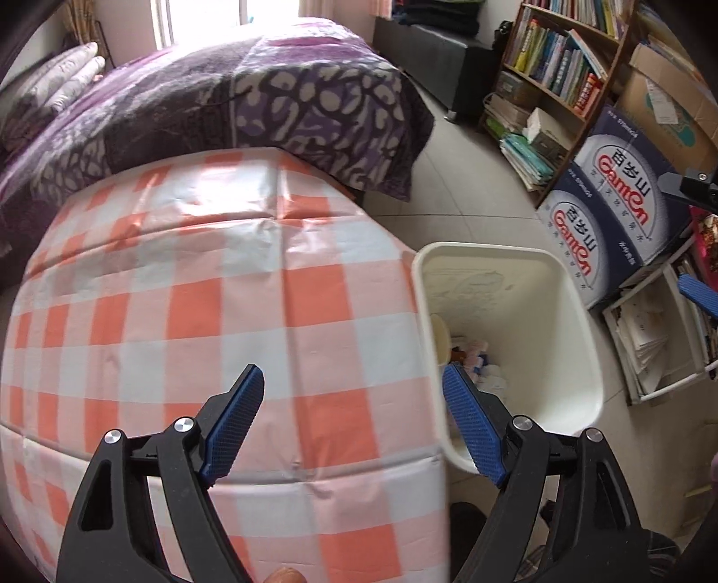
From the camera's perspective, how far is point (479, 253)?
28.1 centimetres

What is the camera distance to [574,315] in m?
0.26

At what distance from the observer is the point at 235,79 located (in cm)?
30.2

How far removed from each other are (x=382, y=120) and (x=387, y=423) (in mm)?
407

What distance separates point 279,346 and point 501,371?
38.2 centimetres

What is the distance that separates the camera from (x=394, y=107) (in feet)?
1.21

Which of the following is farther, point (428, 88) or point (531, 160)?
point (428, 88)

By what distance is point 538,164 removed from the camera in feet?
2.12

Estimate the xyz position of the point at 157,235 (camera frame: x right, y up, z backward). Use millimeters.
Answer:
(-214, 68, -241)

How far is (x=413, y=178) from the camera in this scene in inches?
28.82

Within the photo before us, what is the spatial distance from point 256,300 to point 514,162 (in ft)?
3.04

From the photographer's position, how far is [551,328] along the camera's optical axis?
0.30 metres

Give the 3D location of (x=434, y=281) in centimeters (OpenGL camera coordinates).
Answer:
(9.6, 1.8, -31.7)

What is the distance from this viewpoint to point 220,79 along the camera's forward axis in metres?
0.30

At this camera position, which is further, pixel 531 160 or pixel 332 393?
pixel 531 160

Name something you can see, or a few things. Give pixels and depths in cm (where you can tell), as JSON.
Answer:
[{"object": "orange-and-white checked cloth", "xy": [202, 314], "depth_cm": 21.5}, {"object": "bookshelf", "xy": [557, 62]}]

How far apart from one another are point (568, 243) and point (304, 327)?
797 millimetres

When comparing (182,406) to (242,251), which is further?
(242,251)
